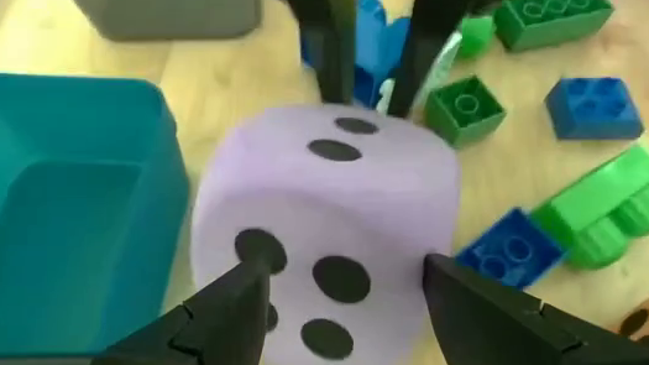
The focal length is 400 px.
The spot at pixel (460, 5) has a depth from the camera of 142 mm.
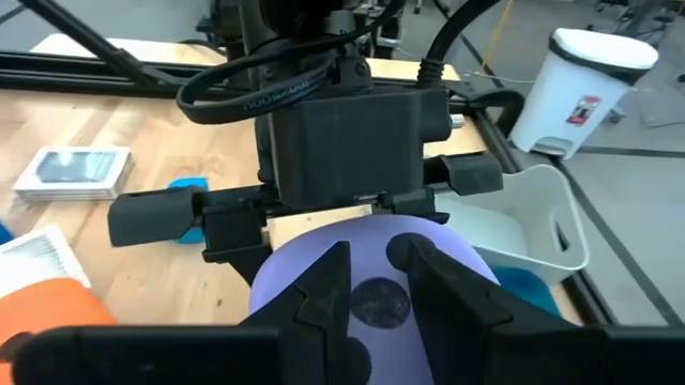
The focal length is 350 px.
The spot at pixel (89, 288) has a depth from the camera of 241 mm.
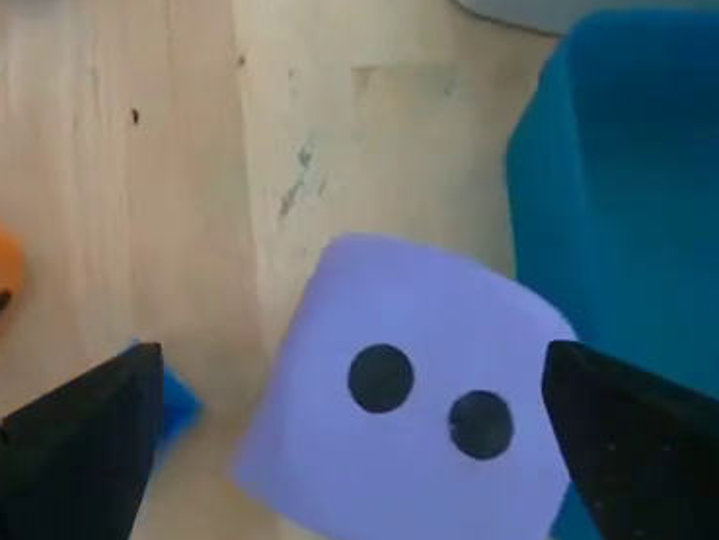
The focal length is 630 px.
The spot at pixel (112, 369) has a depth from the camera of 89 mm.
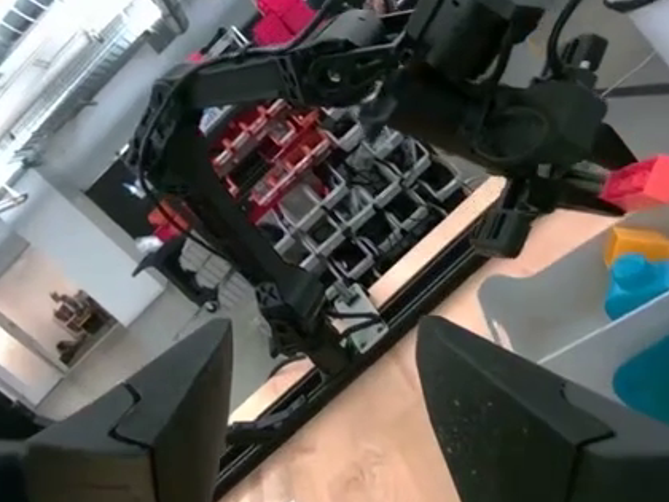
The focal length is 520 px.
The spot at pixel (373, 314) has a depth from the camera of 724 mm.
